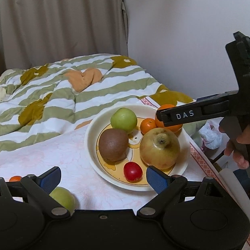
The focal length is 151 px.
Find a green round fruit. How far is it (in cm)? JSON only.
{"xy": [123, 119], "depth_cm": 28.3}
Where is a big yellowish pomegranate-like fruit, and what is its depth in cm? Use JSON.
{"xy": [159, 149], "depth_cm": 22.3}
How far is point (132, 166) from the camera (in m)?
0.24
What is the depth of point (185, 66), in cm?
72.2
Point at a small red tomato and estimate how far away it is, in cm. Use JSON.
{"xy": [133, 171], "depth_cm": 23.3}
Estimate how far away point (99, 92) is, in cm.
75.9
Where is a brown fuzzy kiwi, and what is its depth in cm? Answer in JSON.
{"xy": [113, 145], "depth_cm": 25.5}
